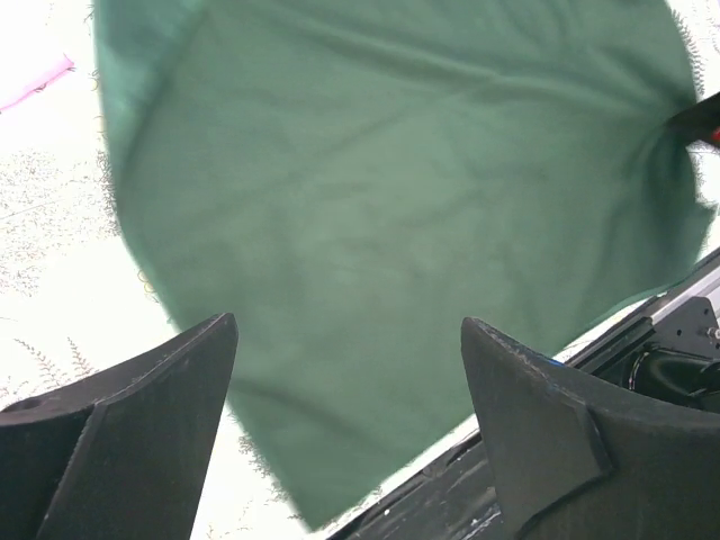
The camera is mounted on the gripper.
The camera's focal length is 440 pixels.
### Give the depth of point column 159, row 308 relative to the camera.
283 mm

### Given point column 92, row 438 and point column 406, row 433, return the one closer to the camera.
point column 92, row 438

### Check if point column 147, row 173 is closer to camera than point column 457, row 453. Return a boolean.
true

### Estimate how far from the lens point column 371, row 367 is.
330 mm

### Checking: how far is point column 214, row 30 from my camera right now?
285 mm

